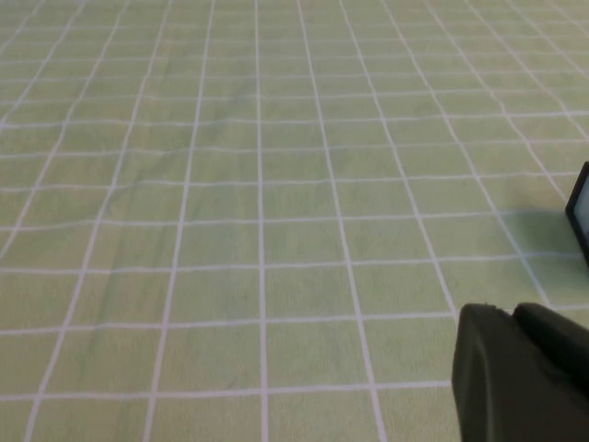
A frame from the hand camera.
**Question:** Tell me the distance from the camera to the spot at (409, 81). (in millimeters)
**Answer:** 501

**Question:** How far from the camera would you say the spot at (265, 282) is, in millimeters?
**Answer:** 306

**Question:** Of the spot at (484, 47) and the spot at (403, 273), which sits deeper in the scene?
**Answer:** spot at (484, 47)

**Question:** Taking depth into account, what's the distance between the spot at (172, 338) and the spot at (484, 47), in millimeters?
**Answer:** 445

